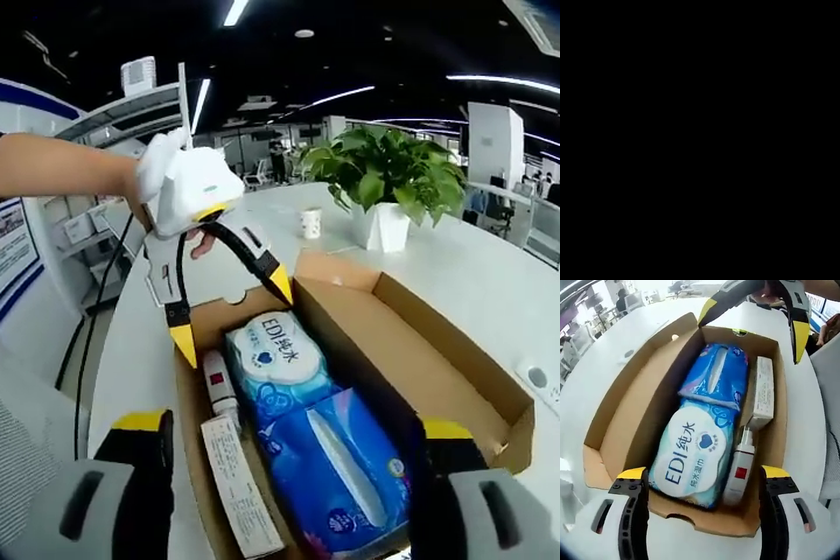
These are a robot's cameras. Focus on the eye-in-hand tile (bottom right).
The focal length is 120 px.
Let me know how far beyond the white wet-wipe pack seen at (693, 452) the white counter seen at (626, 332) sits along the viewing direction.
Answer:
Around 27.4 cm deeper.
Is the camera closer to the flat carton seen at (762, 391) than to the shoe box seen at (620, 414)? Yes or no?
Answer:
Yes.
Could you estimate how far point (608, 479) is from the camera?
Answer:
Approximately 10.8 cm.
